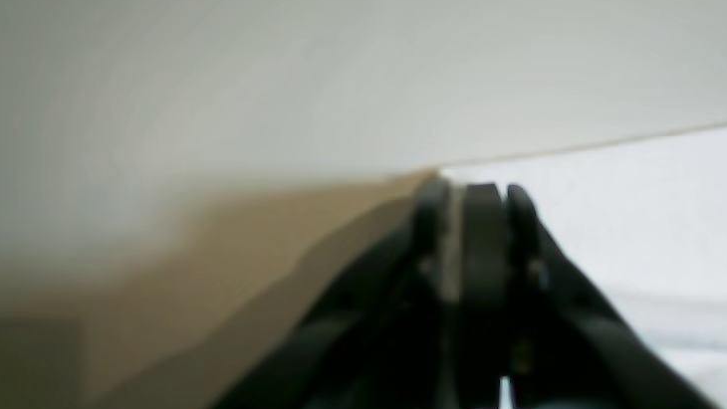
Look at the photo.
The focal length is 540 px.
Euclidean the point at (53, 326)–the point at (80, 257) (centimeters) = 1.5
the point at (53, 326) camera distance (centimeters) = 12.0
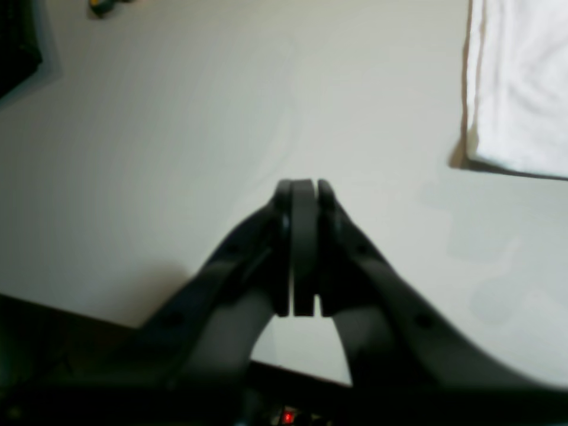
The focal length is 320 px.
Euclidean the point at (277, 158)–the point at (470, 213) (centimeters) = 13.9
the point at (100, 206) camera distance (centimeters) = 29.1
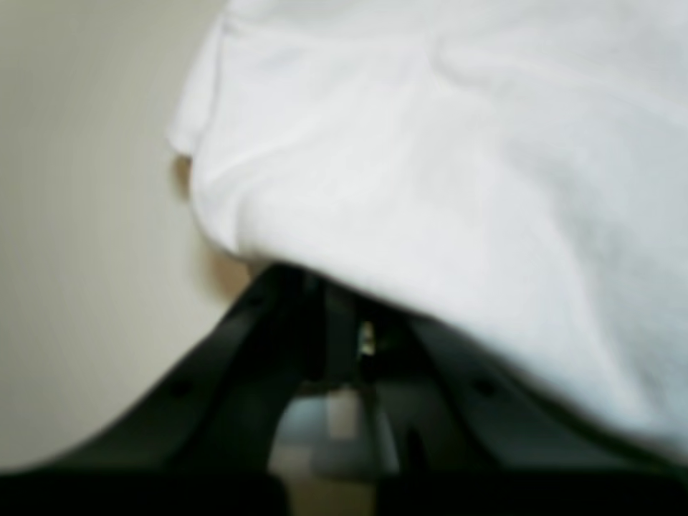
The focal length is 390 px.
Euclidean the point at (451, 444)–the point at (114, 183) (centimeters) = 13.7
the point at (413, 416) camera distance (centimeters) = 7.8
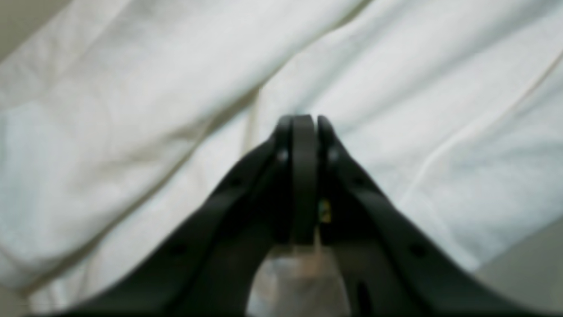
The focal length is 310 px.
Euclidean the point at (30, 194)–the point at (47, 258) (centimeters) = 3.0
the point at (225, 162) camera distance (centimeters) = 14.2
